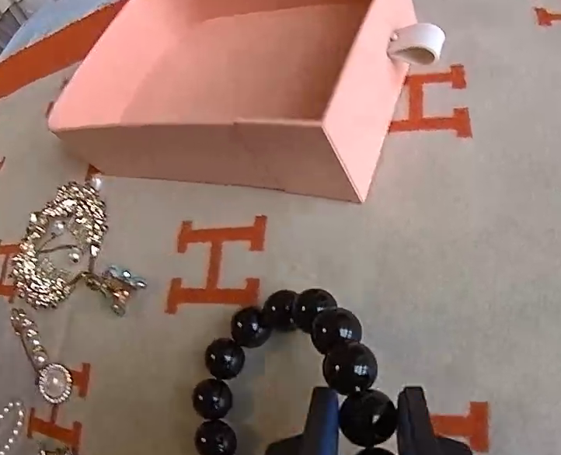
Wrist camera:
Of pixel 134,440 and pixel 446,447, which one is farther from the camera? Pixel 134,440
How far does pixel 540,58 lie from the point of view of this shot? No need to be exact. 184 mm
Is distance camera to pixel 357,238 smaller than 300 mm? (yes/no) Yes
What depth does the camera see pixel 126,390 at? No need to be exact. 192 mm
What is the depth value of pixel 454,41? No need to be exact. 207 mm
Determine whether pixel 415,381 is located at a distance greater than 80 mm from the camera. (yes/no) Yes
how far away is pixel 126,390 from pixel 357,238
No need to be exact. 119 mm
How far is pixel 454,41 to pixel 446,447? No need to be exact. 190 mm
